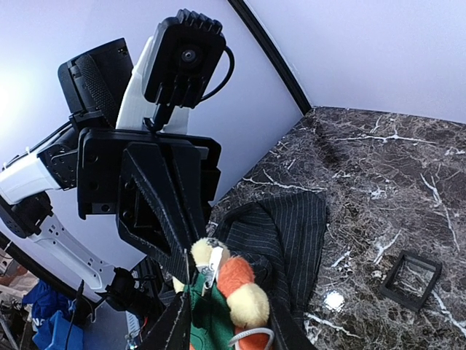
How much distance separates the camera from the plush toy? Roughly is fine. 8 cm
